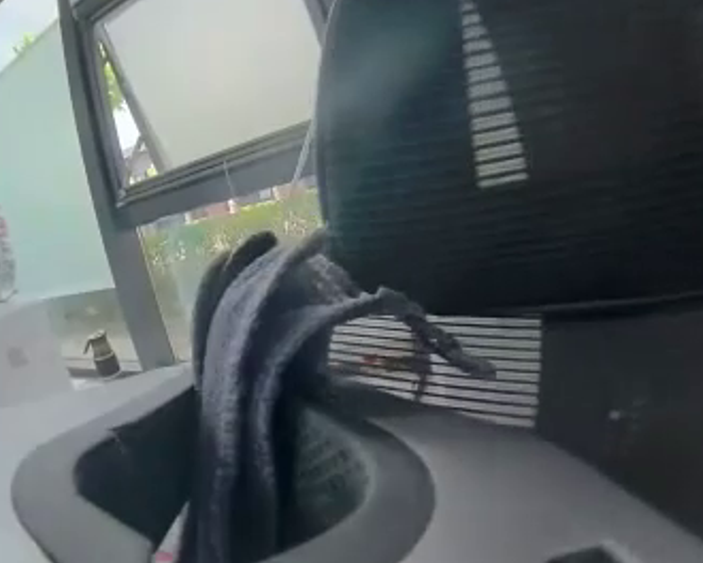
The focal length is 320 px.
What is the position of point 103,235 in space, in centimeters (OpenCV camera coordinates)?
(-87.4, -13.1, 92.4)

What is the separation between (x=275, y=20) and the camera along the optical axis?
2.651 feet

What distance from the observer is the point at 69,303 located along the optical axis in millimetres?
1134

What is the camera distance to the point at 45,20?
68.8 centimetres

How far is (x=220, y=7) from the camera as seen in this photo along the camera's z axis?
777mm

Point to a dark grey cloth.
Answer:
(241,451)

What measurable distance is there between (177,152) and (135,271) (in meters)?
0.48

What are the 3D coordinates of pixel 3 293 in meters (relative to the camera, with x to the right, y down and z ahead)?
(-1.001, 0.103, 0.612)

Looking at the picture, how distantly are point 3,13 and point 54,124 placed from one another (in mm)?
946

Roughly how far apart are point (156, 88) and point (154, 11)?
31.6cm

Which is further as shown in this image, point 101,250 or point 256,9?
point 101,250

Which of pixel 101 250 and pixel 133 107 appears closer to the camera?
pixel 133 107

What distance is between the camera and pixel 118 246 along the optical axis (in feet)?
3.10

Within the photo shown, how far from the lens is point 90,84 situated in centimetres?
77.2

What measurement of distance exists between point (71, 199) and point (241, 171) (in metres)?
0.82

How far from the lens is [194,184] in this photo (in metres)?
0.89

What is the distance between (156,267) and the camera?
3.478ft

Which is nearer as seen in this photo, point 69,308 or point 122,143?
point 122,143
